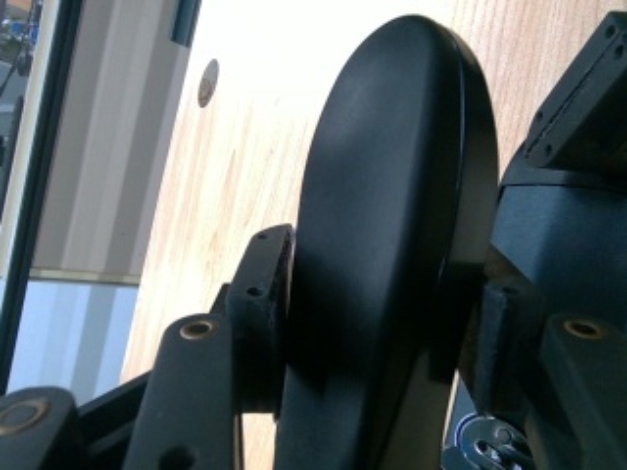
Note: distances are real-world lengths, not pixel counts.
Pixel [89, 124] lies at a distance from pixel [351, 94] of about 145.6 centimetres.
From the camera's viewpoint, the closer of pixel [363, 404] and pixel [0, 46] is pixel [363, 404].
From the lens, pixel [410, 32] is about 6.9 centimetres away.
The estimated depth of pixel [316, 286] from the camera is 8.2 centimetres.
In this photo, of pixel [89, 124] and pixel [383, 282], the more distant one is pixel [89, 124].
